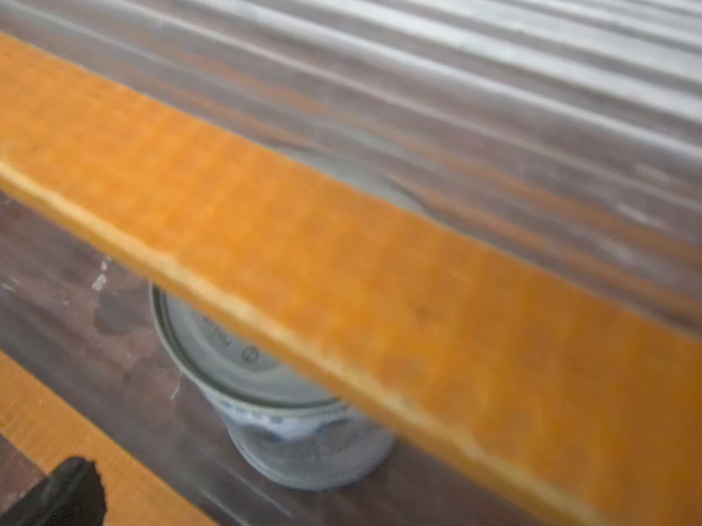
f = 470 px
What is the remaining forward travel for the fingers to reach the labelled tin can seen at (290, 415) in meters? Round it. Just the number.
0.01

